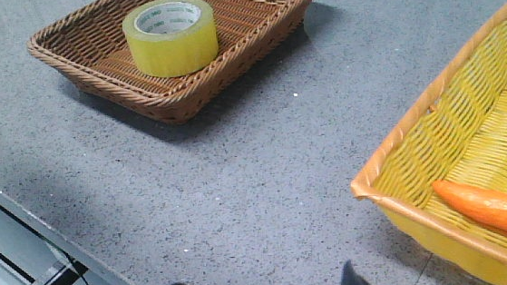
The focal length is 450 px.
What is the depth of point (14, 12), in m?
0.739
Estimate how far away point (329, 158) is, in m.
0.454
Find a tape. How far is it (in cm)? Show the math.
Position in the image: (170, 34)
Edge pixels: (128, 46), (216, 28)
Size in pixels = √((216 - 128)² + (46 - 28)²) = 90 px
Physical size ≈ 10.8 cm
Depth = focal length × physical size / size in pixels = 450 × 10.8 / 90 = 54.0 cm
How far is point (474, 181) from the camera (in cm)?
39.9
